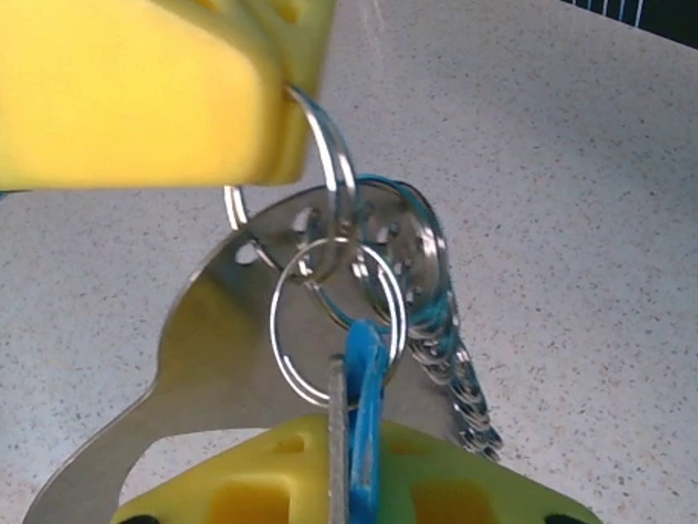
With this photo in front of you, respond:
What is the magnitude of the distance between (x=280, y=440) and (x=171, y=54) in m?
0.052

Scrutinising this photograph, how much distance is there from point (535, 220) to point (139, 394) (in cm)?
34.0

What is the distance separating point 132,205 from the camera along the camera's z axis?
59.8 centimetres

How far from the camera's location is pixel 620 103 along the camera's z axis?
20.60 inches

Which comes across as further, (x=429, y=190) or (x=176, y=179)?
(x=429, y=190)

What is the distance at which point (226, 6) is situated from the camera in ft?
0.208

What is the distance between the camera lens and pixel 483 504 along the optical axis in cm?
6.9

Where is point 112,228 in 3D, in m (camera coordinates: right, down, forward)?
(-0.234, -0.034, 0.585)

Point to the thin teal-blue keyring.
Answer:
(434,255)

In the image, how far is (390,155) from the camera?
1.814ft

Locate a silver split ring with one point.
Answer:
(330, 167)

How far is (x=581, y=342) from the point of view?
0.412 meters

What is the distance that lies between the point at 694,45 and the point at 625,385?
344mm

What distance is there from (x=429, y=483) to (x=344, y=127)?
54.2 centimetres

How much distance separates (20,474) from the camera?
454 millimetres

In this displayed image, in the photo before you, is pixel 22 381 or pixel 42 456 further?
pixel 22 381

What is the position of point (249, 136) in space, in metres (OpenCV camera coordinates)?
(-0.011, -0.014, 0.065)

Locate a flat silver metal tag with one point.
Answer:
(194, 375)

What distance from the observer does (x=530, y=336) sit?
423 millimetres

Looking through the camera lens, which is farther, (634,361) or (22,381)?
(22,381)
